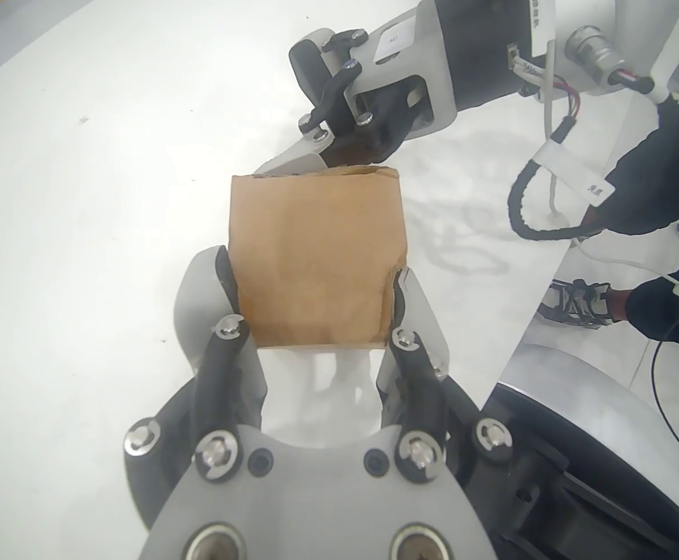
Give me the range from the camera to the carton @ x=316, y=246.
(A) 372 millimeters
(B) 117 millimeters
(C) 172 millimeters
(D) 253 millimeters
B
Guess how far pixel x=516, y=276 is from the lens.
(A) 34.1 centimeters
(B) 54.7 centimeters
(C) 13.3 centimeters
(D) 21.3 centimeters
D
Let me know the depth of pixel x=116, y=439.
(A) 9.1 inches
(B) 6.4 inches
B
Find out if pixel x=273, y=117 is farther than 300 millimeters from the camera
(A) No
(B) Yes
A
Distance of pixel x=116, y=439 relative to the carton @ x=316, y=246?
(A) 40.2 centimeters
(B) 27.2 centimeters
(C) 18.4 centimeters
C
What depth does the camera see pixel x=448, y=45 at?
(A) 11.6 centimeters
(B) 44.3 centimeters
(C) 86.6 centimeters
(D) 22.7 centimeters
A
